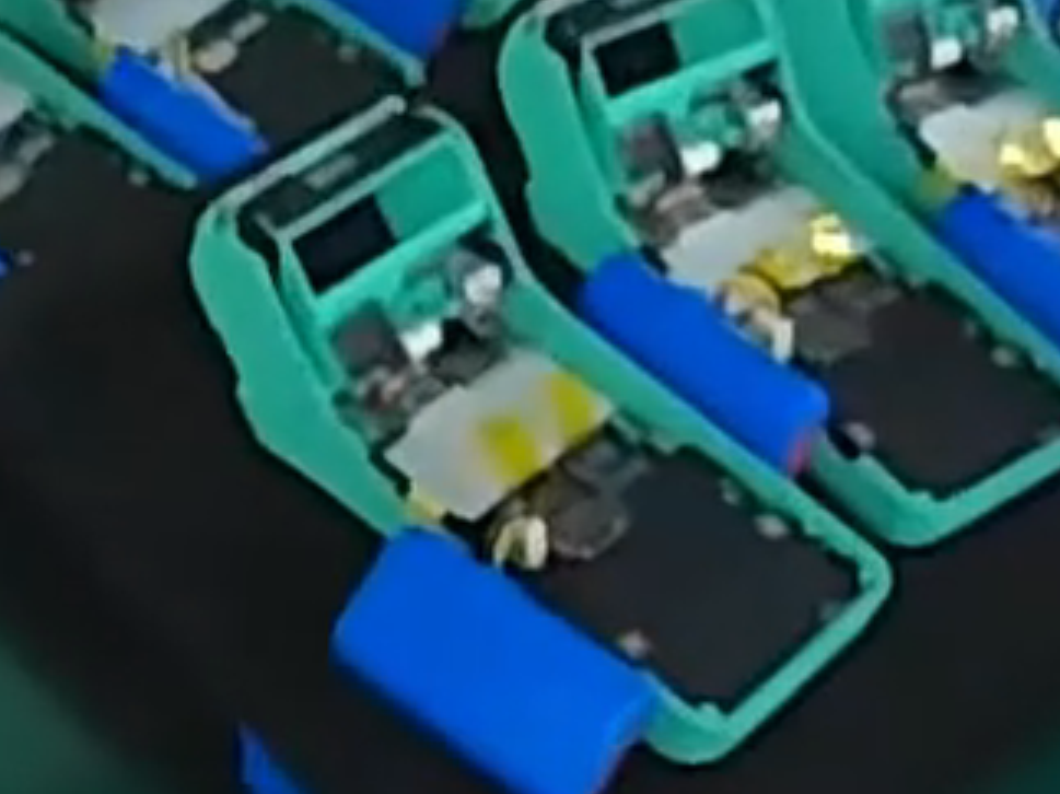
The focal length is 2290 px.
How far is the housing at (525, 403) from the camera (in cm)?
55.3
